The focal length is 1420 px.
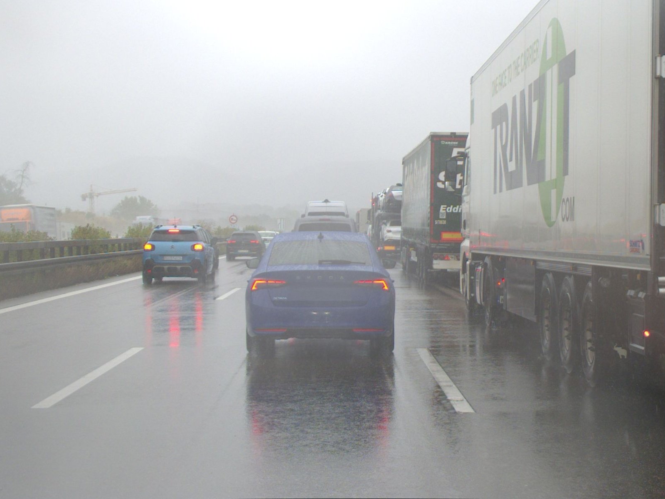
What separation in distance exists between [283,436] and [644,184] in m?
6.81

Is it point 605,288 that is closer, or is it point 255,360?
point 605,288

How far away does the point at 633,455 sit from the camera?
999 cm

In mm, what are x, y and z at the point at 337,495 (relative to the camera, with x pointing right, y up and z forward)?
(51, -2675, 15596)

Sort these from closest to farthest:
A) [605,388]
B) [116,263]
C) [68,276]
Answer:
[605,388]
[68,276]
[116,263]

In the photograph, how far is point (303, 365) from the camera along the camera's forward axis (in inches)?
617

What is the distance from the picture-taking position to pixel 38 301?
28.5m

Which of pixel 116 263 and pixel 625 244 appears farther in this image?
pixel 116 263

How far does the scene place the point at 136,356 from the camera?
1664 centimetres

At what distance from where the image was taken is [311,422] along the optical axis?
620 inches

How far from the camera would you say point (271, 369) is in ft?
51.7

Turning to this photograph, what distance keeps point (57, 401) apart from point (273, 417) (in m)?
3.75

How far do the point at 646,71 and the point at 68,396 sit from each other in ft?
19.4

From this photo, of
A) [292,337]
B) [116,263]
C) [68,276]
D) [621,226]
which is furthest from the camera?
[116,263]

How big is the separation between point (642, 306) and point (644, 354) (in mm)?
2368

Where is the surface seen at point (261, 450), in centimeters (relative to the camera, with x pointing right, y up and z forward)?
(-78, -218, 1561)

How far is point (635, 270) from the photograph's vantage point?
32.9 ft

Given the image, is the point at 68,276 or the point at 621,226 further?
the point at 68,276

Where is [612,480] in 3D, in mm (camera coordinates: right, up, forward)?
(1977, -1615, 10024)

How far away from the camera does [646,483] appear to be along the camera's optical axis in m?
9.90

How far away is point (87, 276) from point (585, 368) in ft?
97.7

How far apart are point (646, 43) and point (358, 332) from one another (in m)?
6.49

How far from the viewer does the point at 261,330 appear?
15.8 metres
